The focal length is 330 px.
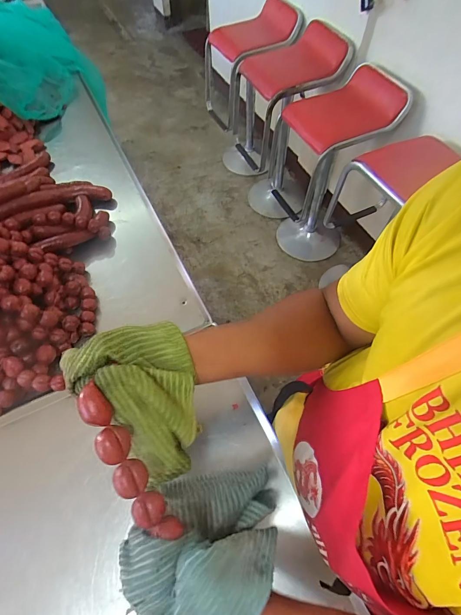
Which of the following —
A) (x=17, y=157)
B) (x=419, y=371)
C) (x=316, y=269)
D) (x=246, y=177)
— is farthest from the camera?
(x=246, y=177)

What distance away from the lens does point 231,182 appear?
227.5 cm

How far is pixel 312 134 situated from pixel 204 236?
86.2 centimetres

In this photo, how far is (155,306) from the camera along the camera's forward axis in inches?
32.93

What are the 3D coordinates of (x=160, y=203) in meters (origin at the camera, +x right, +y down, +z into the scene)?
(-0.465, -0.697, 2.170)

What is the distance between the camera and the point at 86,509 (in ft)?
1.988

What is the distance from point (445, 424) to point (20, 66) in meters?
1.608

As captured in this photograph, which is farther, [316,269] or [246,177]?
[246,177]

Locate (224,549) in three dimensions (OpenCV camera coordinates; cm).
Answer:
(-0.6, 25.6, 34.3)

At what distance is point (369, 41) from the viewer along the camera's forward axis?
140.6cm

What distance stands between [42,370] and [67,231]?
15.00 inches

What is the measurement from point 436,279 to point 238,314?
1423 millimetres

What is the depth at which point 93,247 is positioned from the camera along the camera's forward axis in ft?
2.939

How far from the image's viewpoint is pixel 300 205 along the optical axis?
2051 millimetres

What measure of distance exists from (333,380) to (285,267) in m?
1.441

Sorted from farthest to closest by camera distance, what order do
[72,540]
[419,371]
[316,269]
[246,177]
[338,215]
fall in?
[246,177], [316,269], [338,215], [72,540], [419,371]

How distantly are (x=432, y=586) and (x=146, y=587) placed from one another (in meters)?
0.256

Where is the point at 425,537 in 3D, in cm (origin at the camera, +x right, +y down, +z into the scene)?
(15.8, 18.6, 26.4)

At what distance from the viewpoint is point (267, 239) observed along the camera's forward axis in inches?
77.66

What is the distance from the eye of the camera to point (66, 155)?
1106 millimetres

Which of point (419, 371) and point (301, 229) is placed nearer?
point (419, 371)

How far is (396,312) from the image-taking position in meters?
0.304

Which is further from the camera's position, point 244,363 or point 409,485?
point 244,363
